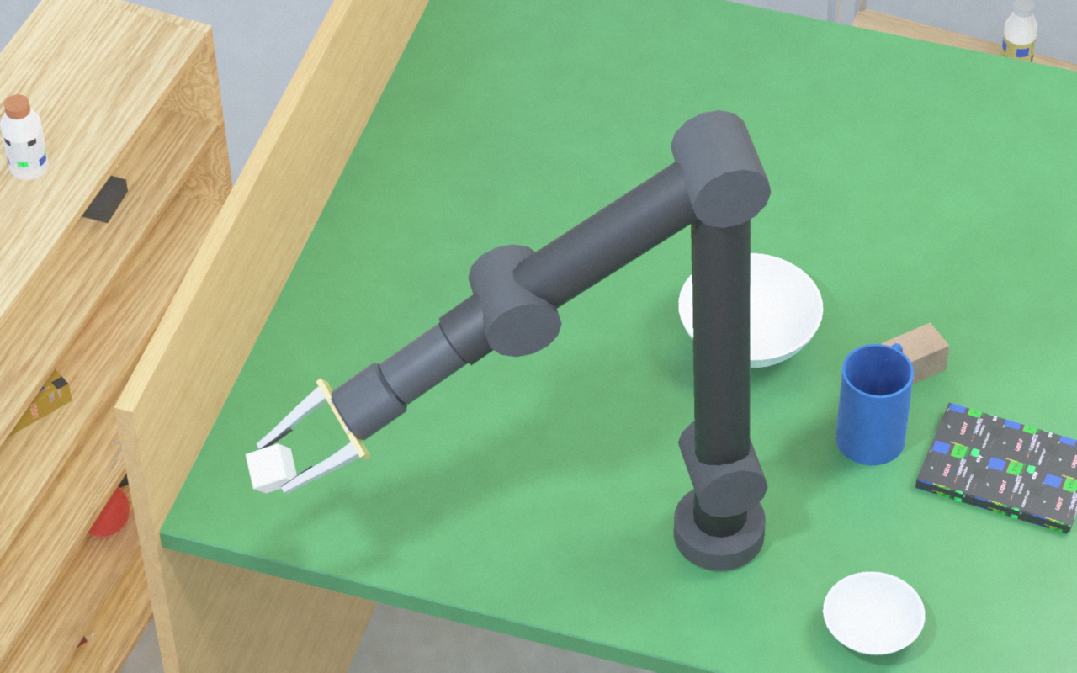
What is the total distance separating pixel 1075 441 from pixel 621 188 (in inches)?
25.03

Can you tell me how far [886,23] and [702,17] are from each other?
888 mm

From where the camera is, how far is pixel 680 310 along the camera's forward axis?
129.69 inches

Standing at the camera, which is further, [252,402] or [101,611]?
[101,611]

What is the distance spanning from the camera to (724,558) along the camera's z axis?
3.097 metres

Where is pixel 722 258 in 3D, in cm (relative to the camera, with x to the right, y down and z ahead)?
(17.4, -7.4, 277.7)

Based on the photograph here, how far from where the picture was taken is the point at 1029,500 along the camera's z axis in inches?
124.26

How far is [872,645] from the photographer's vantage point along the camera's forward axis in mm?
3046

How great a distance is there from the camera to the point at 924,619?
119.61 inches

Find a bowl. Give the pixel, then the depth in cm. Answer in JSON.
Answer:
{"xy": [873, 613], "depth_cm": 307.3}

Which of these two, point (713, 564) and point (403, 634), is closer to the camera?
point (713, 564)

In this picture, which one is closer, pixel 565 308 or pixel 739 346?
pixel 739 346

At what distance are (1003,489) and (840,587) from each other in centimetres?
23.0

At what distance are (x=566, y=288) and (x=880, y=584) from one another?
1.749ft

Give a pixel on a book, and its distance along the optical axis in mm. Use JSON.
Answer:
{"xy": [1003, 468], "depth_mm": 3187}

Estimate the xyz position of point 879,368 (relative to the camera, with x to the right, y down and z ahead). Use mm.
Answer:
(372, 35, 3201)

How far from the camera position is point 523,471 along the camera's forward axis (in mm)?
3212

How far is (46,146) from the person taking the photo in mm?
3600

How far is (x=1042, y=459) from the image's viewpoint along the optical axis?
10.478 feet
